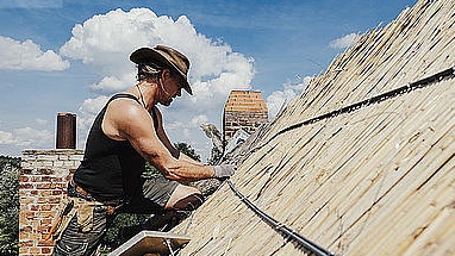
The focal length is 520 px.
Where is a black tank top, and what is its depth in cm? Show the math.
Pixel: (111, 162)
Opposite edges: (105, 200), (120, 94)
Apparent size = √((120 − 105)² + (200 − 94)²) = 107 px
Physical size ≈ 57.5 cm
Depth = focal length × physical size / apparent size = 520 × 57.5 / 107 = 279.4 cm
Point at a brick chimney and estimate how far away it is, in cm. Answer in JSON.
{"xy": [41, 211], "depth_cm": 479.3}
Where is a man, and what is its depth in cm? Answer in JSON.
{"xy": [123, 174], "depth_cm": 284.3}
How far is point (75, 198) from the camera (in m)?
2.801
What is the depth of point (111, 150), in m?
2.749
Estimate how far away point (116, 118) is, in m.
2.616
